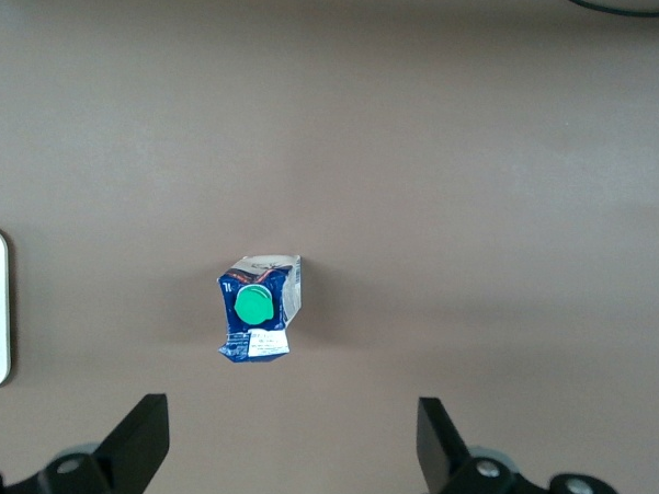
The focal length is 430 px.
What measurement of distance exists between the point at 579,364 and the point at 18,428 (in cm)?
76.6

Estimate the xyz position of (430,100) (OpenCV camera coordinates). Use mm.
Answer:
(127, -186, 539)

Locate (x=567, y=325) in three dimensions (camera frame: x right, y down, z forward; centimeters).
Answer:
(31.8, 10.5, 56.4)

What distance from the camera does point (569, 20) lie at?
53.5 cm

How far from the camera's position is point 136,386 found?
1.844 feet

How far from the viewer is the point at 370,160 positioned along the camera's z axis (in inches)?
21.41

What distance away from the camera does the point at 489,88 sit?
1.770 feet

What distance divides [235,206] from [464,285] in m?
0.316

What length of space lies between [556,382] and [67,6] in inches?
31.38

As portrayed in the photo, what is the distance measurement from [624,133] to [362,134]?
13.29 inches

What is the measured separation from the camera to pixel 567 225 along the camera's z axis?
55.4cm

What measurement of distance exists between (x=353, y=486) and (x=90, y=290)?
1.456ft

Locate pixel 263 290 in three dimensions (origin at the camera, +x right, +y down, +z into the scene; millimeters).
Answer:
(-56, 37, 361)

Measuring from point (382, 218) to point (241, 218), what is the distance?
181mm

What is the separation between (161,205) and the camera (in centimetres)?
54.4

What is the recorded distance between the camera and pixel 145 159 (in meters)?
0.539

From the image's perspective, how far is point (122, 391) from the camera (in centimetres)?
56.2

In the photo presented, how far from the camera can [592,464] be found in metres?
0.579
